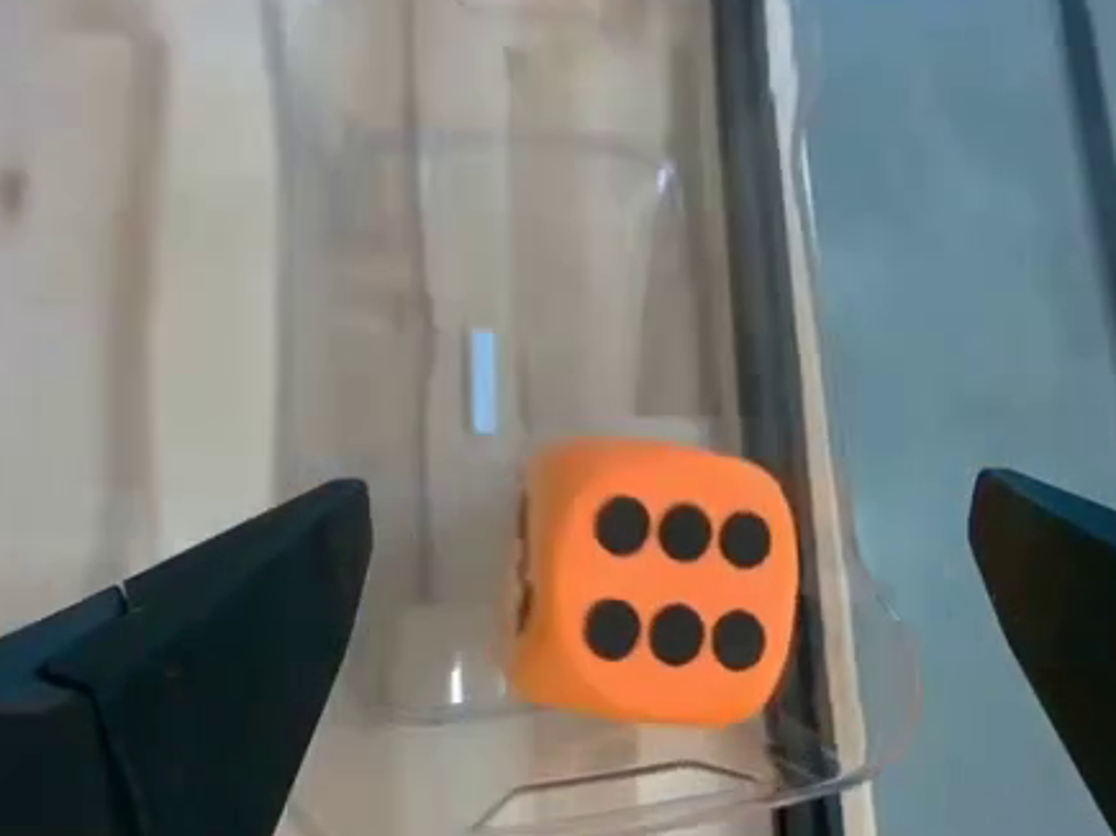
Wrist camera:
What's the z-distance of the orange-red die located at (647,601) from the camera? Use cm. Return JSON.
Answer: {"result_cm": 23.7}
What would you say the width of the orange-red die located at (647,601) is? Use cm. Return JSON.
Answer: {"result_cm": 8.2}
